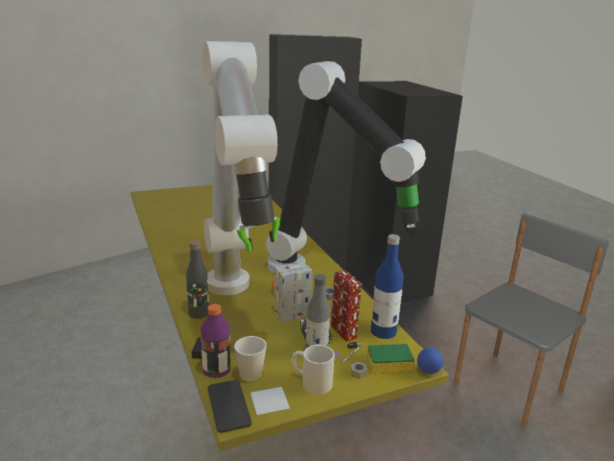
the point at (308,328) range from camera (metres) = 1.4
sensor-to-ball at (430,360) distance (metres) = 1.3
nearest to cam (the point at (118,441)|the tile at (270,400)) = tile at (270,400)
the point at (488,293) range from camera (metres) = 2.6
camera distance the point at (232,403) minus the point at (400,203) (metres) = -0.3
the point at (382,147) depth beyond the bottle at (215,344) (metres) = 0.2
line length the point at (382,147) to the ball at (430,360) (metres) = 0.6
